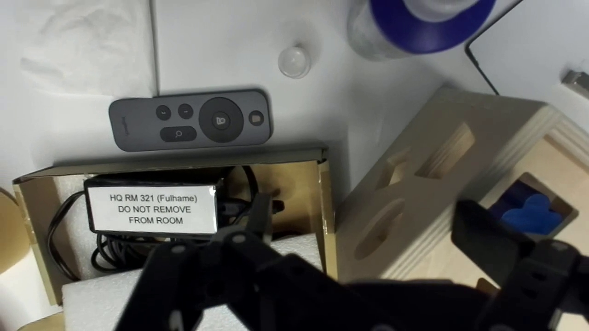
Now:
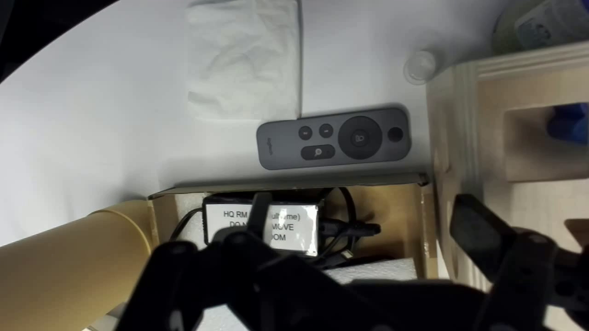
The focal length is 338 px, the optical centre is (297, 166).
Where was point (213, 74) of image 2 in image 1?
[49, 39]
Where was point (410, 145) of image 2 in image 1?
[272, 129]
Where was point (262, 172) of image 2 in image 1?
[119, 154]
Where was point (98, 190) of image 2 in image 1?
out of view
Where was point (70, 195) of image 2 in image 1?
out of view
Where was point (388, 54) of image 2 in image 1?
[247, 33]
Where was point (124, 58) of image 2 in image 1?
out of view
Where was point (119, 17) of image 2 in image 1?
out of view
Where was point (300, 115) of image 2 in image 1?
[157, 92]
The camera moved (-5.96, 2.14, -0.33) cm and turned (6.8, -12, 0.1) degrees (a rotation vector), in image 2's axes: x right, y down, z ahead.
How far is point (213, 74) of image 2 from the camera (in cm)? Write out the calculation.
In image 1: (49, 39)
Lens distortion: small
Without the rotation = (49, 39) rotated by (-6.8, 12, -0.1) degrees = (150, 95)
Parallax in x = 150 - 213 = -63 px
Pixels from centre = 150 - 297 = -147 px
Depth = (focal length × move right - pixels from centre × move ahead) / parallax = (338 × (-5.96) - (-147) × (-0.33)) / (-63) = (-2014.48 - 48.51) / (-63) = -2062.99 / (-63) = 32.7 cm
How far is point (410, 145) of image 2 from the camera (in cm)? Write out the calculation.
In image 1: (272, 129)
Lens distortion: small
Without the rotation = (272, 129) rotated by (-6.8, 12, -0.1) degrees = (343, 169)
Parallax in x = 343 - 410 = -67 px
Pixels from centre = 343 - 297 = 46 px
Depth = (focal length × move right - pixels from centre × move ahead) / parallax = (338 × (-5.96) - 46 × (-0.33)) / (-67) = (-2014.48 - (-15.18)) / (-67) = -1999.3 / (-67) = 29.8 cm
